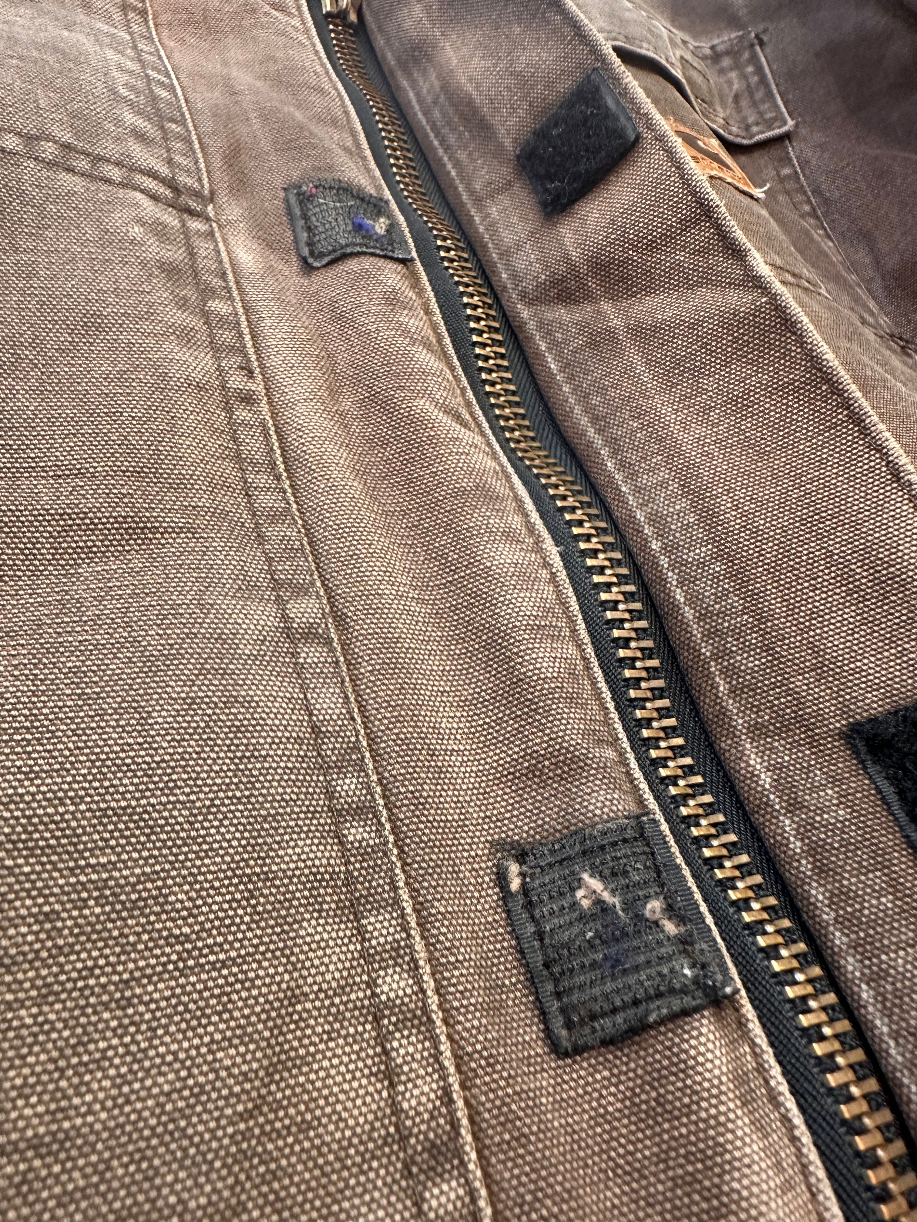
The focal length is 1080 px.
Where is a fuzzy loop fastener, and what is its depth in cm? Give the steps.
Position in the image: (577, 143)
Edges: (538, 202), (614, 91)
Apparent size = sqrt((614 - 538)^2 + (202 - 91)^2) = 135 px
Actual size: about 2.5 cm
Distance from the camera = focal length * actual size / apparent size = 1080 * 2.5 / 135 = 20.0 cm
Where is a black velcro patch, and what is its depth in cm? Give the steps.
Position in the image: (610, 933)
Edges: (552, 842), (664, 1020)
Apparent size = sqrt((664 - 552)^2 + (1020 - 842)^2) = 210 px
Actual size: about 2.8 cm
Distance from the camera = focal length * actual size / apparent size = 1080 * 2.8 / 210 = 14.4 cm
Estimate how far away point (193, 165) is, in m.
0.197
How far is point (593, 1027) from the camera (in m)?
0.138
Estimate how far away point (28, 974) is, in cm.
12.4
